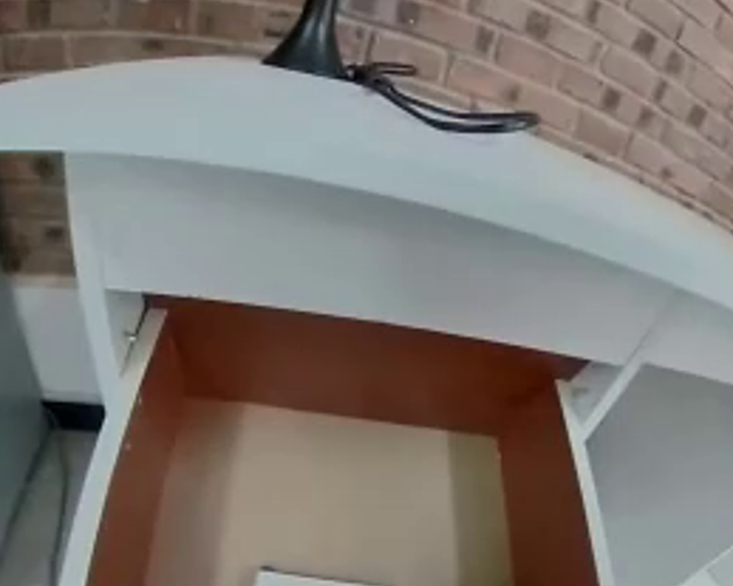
the desk at pixel (343, 168) range from camera: 12.5 cm
the open drawer at pixel (125, 525) z-depth: 20.0 cm
pixel (474, 188) observed depth: 13.2 cm
true distance pixel (474, 188) to pixel (669, 434): 83.9 cm
lens-to-pixel (522, 525) distance: 28.4 cm
